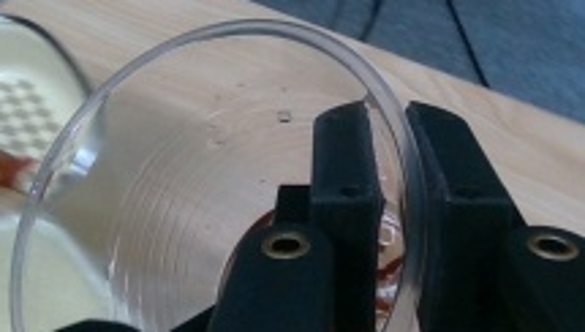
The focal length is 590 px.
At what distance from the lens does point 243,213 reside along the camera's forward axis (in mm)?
146

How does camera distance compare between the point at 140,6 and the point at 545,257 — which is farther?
the point at 140,6

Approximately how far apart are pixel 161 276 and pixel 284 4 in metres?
1.36

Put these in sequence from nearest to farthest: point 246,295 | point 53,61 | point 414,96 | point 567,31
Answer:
point 246,295, point 53,61, point 414,96, point 567,31

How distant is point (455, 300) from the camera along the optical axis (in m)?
0.08

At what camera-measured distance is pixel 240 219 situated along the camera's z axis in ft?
0.48

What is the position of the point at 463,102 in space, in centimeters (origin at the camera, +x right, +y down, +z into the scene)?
(12.5, -4.7, 42.2)

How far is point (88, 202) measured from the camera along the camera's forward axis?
0.501 ft

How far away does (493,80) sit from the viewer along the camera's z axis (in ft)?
4.04

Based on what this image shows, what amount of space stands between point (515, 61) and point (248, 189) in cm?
123.5

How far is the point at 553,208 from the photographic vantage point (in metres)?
0.37

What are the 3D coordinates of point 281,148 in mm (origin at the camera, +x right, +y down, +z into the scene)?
(-2, -5, 149)

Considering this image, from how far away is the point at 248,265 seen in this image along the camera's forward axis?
68 mm

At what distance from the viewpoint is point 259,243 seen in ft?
0.24

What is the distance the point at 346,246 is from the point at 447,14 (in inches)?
54.34

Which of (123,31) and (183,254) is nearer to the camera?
(183,254)

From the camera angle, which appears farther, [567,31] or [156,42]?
[567,31]

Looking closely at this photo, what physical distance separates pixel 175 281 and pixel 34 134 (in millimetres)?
197

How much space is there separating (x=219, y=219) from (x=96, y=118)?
0.05 meters

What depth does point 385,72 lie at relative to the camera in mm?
447

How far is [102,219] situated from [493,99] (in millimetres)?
337

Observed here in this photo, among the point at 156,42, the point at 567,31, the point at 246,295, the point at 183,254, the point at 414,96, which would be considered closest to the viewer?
the point at 246,295

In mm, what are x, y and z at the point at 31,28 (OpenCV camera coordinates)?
(-136, -72, 312)
